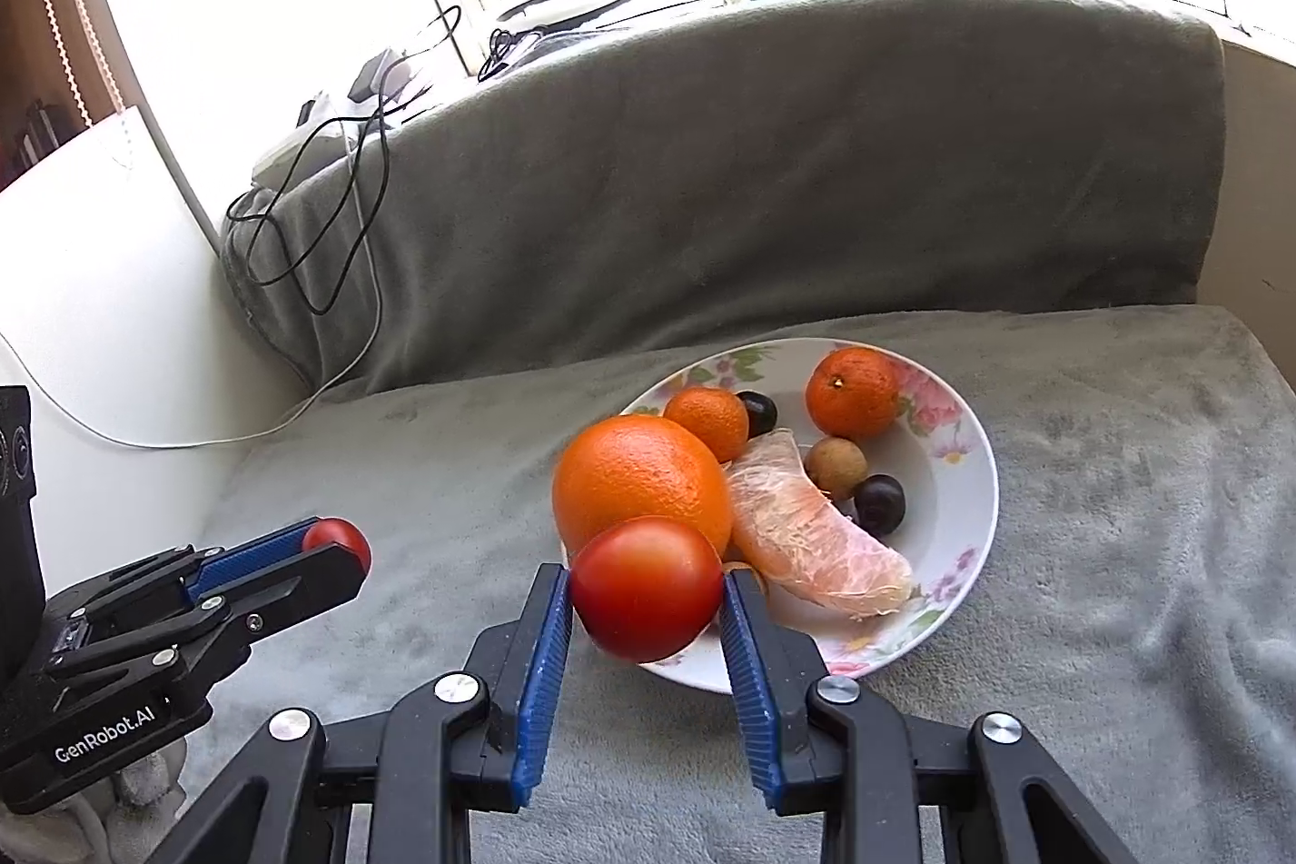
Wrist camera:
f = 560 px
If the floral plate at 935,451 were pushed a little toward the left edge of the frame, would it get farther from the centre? No.
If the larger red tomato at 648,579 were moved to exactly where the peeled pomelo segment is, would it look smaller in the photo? Yes.
